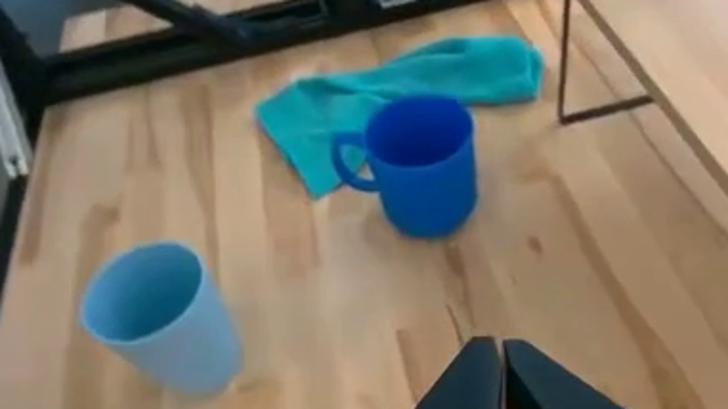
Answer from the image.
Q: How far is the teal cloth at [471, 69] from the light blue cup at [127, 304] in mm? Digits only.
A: 378
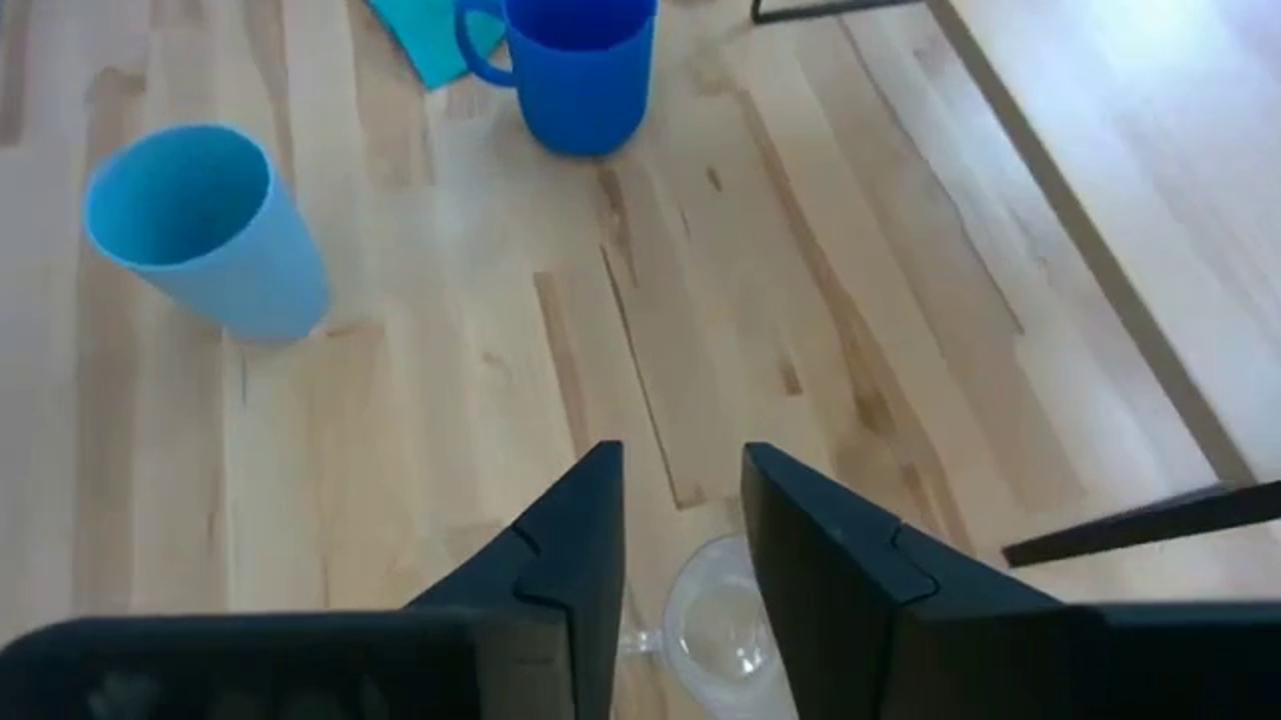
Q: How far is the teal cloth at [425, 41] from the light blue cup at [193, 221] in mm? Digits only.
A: 207
